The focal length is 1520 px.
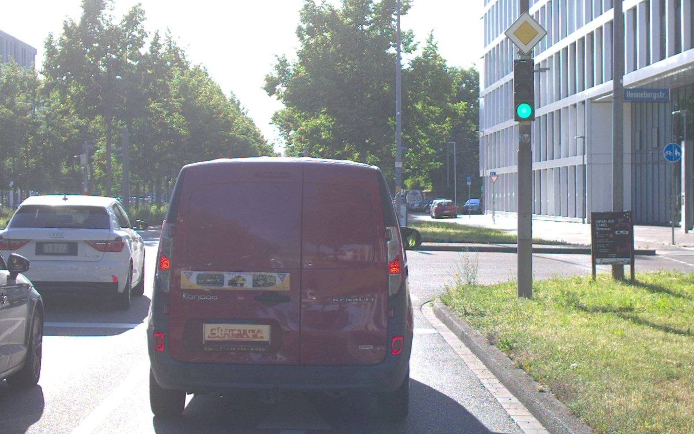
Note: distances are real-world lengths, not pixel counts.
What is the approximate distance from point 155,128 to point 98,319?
5055cm

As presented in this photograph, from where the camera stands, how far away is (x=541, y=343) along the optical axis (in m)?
14.0

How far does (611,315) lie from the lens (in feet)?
56.2

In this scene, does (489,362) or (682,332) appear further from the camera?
(682,332)

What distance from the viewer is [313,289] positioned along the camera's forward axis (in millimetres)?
9528

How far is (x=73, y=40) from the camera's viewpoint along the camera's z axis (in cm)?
6649

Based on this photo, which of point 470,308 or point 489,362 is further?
point 470,308

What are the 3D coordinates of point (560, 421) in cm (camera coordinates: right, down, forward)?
(142, 135, 1009)

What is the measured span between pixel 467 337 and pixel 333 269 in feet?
23.1

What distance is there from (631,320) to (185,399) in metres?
7.94

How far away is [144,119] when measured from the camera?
67.7 metres

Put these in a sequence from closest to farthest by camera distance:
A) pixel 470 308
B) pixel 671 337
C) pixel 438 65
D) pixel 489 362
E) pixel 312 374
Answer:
pixel 312 374
pixel 489 362
pixel 671 337
pixel 470 308
pixel 438 65

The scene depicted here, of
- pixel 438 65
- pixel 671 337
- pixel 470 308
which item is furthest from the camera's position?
pixel 438 65

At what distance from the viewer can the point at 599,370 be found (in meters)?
12.1

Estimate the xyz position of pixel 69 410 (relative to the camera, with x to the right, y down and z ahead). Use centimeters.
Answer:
(-194, 134, 1063)

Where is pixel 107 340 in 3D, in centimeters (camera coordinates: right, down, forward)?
(-242, 124, 1536)

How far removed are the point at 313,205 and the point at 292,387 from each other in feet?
3.73

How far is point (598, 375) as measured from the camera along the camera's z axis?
38.4ft

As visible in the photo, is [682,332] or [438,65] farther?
[438,65]

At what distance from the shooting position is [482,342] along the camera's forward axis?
592 inches

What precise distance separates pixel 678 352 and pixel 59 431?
6.26 metres

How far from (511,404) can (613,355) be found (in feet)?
6.56

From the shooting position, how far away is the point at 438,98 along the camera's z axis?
214 feet
